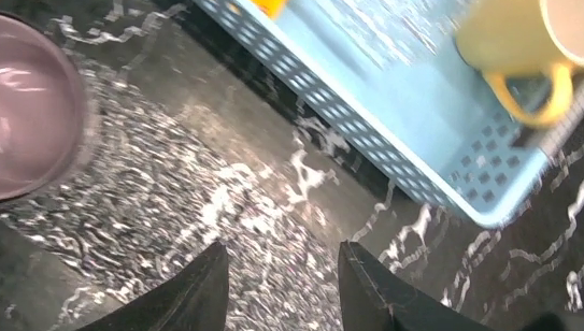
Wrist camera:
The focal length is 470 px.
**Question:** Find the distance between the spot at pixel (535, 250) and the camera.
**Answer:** Approximately 39.5 cm.

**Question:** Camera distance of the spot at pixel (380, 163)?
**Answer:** Approximately 33.6 cm.

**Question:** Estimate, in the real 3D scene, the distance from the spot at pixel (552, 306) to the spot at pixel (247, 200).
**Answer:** Approximately 28.6 cm.

